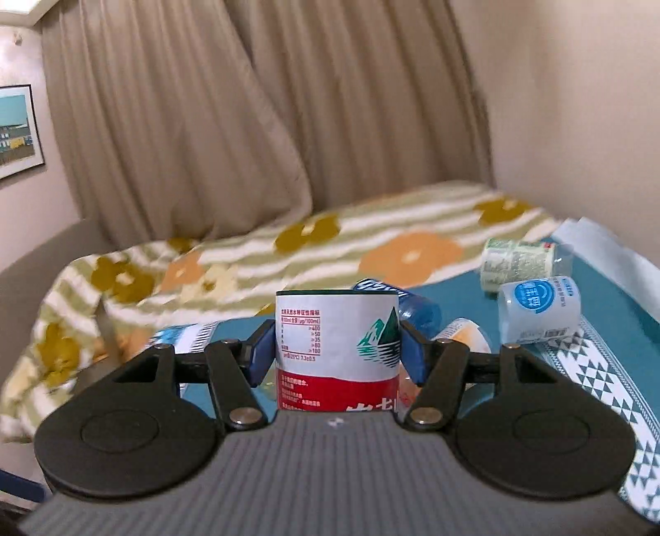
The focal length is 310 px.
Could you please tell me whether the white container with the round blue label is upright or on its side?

On its side

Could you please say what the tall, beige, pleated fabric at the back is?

Curtains

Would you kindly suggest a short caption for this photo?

Gripper with a red and white can

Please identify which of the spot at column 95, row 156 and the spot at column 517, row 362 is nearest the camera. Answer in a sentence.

The spot at column 517, row 362 is closest.

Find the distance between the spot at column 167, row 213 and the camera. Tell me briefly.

Close to 56.6 inches.

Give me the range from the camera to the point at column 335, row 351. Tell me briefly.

4.3 inches or so.

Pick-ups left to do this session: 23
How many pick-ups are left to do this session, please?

23 pick-ups

